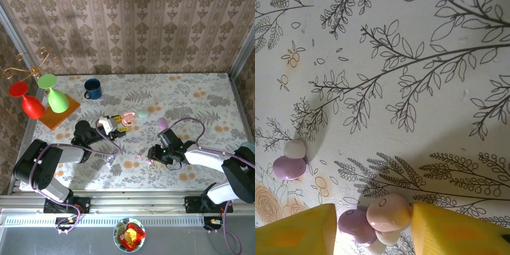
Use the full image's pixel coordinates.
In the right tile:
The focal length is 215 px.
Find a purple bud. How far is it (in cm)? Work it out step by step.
Pixel: (354, 225)
Endpoints: (347, 210), (363, 243)
Size in pixels = sqrt((363 - 347)^2 + (243 - 210)^2) = 37 px
Real size: about 1.8 cm
Distance from the camera = focal length * real size / size in pixels = 215 * 1.8 / 37 = 10.5 cm
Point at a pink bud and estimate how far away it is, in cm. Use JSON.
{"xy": [389, 212], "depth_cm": 9.4}
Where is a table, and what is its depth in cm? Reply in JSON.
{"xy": [441, 110], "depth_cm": 8.2}
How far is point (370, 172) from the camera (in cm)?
10.8
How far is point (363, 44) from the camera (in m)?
0.092
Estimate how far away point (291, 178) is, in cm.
12.4
